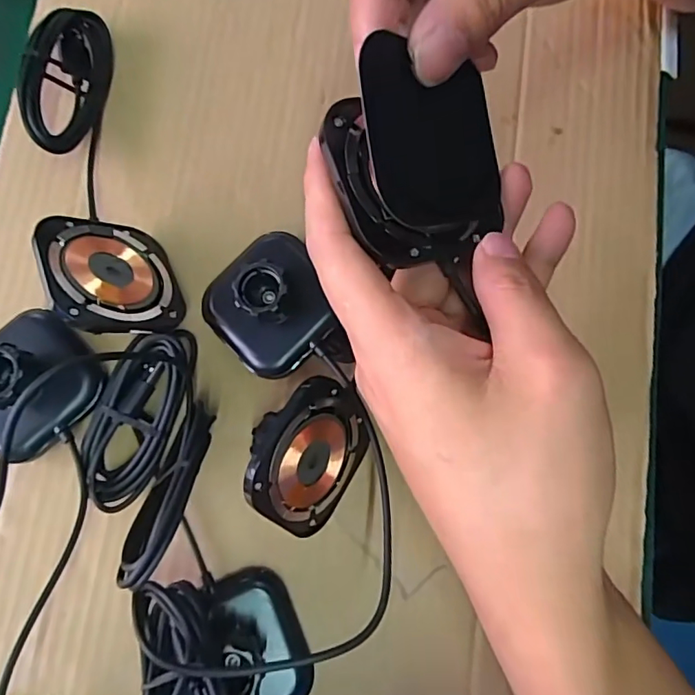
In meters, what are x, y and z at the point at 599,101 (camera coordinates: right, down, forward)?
(0.135, -0.134, 0.288)

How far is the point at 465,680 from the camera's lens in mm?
242

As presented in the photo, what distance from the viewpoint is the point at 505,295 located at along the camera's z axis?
0.157 metres

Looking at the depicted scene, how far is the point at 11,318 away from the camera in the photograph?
0.781 ft

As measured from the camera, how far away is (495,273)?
0.163m

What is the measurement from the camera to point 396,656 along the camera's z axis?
241 mm

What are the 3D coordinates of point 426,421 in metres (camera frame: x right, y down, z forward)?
(0.021, 0.020, 0.146)

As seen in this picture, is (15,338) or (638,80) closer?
(15,338)

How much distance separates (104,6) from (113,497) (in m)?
0.259

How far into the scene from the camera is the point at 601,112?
0.289 m

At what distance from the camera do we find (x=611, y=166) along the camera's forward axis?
28.4 cm

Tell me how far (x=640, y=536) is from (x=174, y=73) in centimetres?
32.7

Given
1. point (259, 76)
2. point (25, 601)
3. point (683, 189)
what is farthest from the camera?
point (683, 189)

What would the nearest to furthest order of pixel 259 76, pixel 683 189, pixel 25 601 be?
pixel 25 601, pixel 259 76, pixel 683 189

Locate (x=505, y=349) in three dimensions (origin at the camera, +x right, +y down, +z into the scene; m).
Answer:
(0.043, 0.000, 0.149)

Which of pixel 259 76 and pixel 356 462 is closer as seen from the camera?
pixel 356 462

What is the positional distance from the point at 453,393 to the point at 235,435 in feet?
0.448

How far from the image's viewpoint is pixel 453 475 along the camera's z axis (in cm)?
14.5

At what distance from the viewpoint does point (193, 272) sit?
0.255 m

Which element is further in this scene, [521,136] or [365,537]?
[521,136]

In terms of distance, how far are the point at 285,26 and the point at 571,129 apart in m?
0.164

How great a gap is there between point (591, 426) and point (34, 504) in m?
0.233

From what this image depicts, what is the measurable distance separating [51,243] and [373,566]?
0.201 meters
